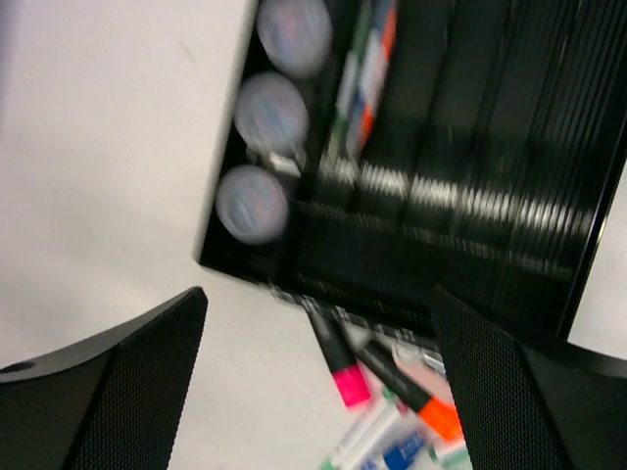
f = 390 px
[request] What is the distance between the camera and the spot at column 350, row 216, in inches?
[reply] The spot at column 350, row 216 sits about 13.3 inches away.
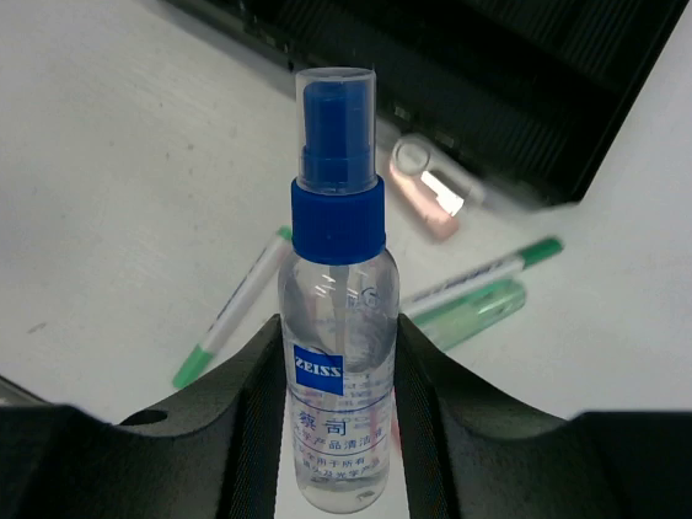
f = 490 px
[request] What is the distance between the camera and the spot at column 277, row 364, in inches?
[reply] The spot at column 277, row 364 sits about 4.5 inches away.
